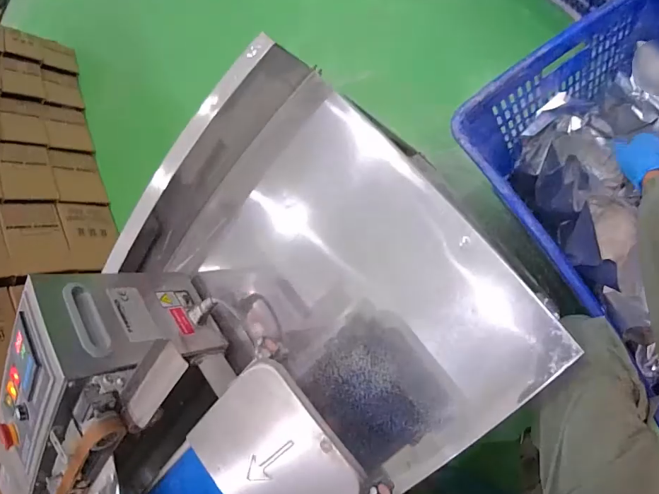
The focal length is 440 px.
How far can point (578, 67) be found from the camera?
0.560 meters

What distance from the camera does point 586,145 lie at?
22.77 inches

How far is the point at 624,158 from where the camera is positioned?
486mm

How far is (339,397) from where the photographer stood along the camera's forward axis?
49.3 centimetres

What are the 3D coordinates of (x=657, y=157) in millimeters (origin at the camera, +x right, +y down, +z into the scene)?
(426, -134, 450)

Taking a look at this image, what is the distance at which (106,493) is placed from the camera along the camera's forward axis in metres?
0.455

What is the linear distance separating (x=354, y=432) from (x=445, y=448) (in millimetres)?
112

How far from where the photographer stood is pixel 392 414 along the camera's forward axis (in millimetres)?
462

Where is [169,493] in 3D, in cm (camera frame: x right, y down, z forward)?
(-20.7, 28.3, 43.7)

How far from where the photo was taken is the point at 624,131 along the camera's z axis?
640 mm

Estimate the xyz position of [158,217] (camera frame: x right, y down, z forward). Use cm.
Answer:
(-26.9, -5.0, 64.4)

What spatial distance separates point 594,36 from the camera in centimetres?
49.9

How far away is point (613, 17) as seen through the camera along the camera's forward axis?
1.529ft
